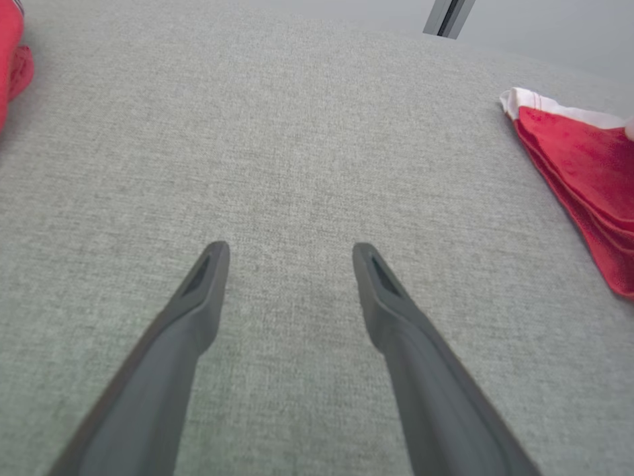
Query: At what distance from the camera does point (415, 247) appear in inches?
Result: Approx. 6 inches
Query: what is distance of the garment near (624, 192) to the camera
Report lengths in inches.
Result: Approx. 7 inches
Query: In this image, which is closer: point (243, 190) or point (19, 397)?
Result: Point (19, 397)
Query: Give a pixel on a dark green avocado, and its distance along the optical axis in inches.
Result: Can't see any dark green avocado
